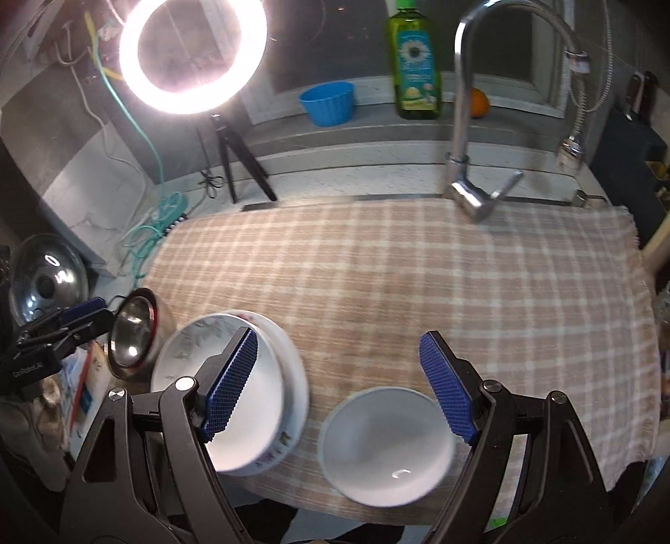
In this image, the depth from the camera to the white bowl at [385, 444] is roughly 187 mm.
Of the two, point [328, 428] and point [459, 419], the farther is point [328, 428].
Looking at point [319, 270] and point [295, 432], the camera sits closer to point [295, 432].
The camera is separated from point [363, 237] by 357 mm.
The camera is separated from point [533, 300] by 249 mm.
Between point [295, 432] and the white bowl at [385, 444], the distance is 88 mm.
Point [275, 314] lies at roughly 321 mm from the camera.
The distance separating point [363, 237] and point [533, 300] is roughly 246 mm.
